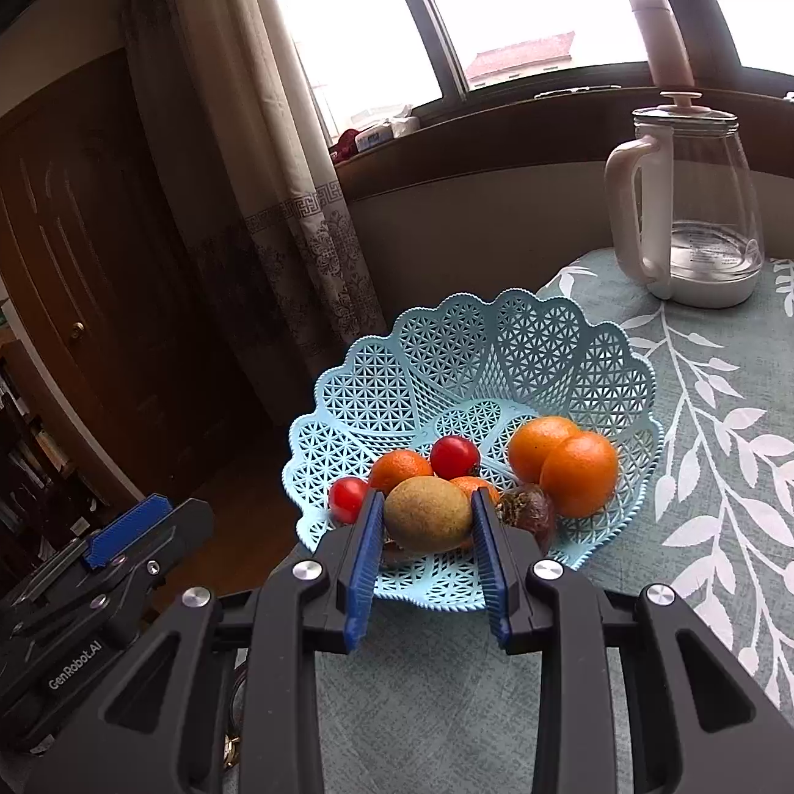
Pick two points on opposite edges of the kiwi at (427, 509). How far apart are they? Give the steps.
Real size ≈ 2.4 cm
Edges: (427, 476), (427, 553)
Size in the image = 553 - 476 = 77 px
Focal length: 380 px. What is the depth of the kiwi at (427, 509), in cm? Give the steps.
Depth = focal length · real size / size in the image = 380 · 2.4 / 77 = 11.8 cm
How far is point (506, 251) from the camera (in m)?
0.668
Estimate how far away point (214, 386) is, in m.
1.482
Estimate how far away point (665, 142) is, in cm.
21.1
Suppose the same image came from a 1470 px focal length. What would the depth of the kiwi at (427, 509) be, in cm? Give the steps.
Depth = focal length · real size / size in the image = 1470 · 2.4 / 77 = 45.8 cm
